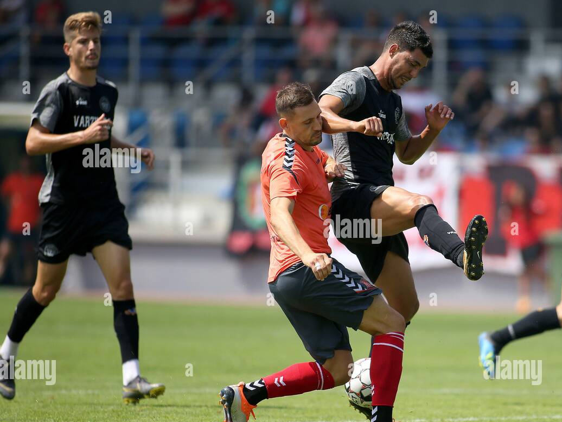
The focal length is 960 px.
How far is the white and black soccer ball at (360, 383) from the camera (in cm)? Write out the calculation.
Edges: (360, 358), (362, 407)
True size ≈ 33.2 cm
Apparent size = √((362 - 360)² + (407 - 358)²) = 49 px
Depth = focal length × true size / apparent size = 960 × 33.2 / 49 = 650.4 cm
